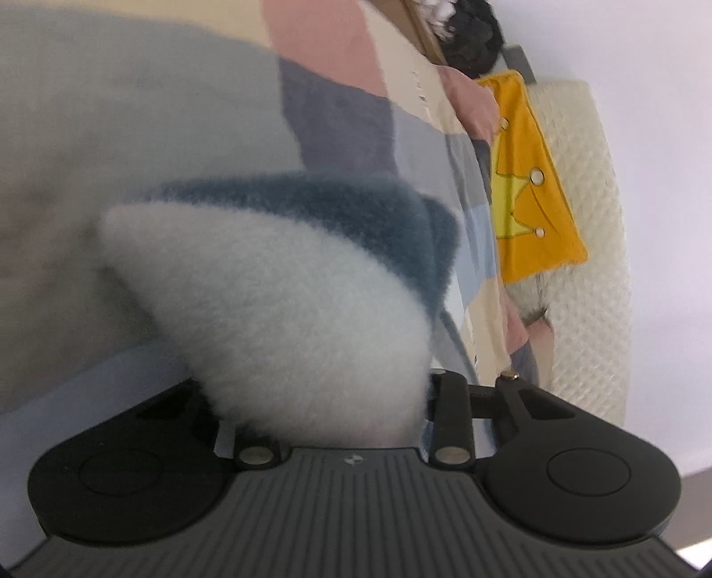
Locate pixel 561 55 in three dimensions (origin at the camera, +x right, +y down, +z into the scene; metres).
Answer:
(0.799, -0.878, 0.894)

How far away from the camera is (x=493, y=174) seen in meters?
0.854

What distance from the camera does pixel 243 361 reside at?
7.6 centimetres

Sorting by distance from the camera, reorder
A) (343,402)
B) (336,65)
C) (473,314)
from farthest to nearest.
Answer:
(473,314)
(336,65)
(343,402)

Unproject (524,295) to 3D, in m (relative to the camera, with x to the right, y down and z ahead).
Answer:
(0.595, 0.054, 1.075)

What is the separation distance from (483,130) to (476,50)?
402 millimetres

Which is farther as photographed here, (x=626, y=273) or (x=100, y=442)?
(x=626, y=273)

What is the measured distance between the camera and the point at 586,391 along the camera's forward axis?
3.413ft

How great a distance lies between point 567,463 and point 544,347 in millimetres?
1135

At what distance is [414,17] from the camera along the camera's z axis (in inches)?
28.86

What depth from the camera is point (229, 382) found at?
3.00 inches

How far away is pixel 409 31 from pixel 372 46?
595mm

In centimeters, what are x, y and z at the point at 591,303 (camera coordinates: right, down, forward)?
(84.6, 8.4, 98.8)

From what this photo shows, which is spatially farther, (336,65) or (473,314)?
(473,314)

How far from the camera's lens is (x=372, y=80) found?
0.329 m

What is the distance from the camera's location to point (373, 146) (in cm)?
30.5

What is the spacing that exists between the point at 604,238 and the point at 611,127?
441 millimetres

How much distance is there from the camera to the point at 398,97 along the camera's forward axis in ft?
1.305

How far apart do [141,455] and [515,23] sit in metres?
1.548

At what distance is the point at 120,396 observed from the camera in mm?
92

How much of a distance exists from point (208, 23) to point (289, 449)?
0.201 meters

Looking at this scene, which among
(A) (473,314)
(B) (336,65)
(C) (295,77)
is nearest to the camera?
(C) (295,77)

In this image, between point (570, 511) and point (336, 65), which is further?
point (336, 65)
